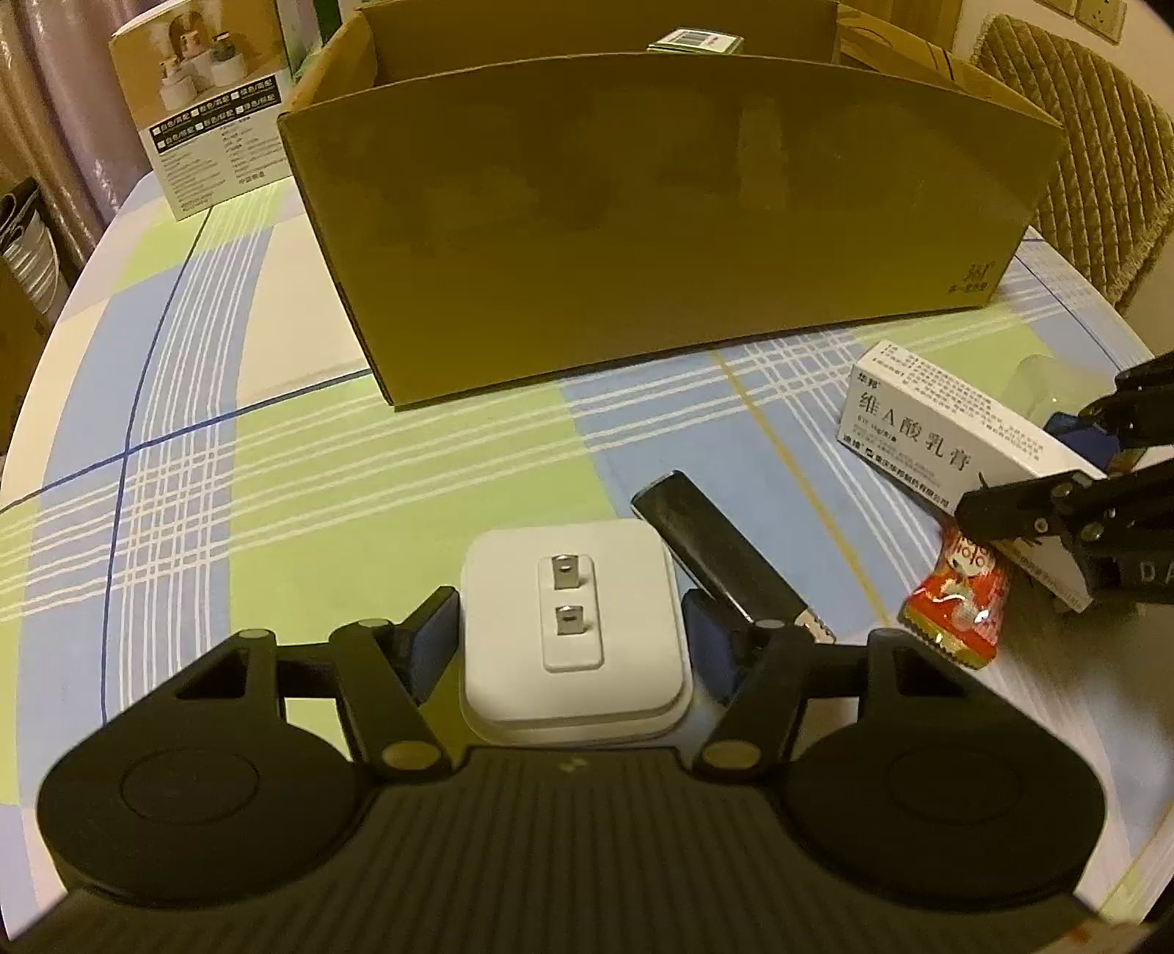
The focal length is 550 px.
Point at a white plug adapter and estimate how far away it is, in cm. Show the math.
Pixel: (577, 650)
Endpoints: (462, 644), (682, 624)
Apparent size = √((682 - 462)² + (644 - 624)²) = 221 px
Physical size ≈ 5.6 cm
Depth = focal length · physical size / apparent size = 550 · 5.6 / 221 = 13.9 cm
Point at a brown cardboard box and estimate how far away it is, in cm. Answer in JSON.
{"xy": [577, 200], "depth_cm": 15.6}
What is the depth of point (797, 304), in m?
0.219
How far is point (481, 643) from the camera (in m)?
0.132
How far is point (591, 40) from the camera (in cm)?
27.2
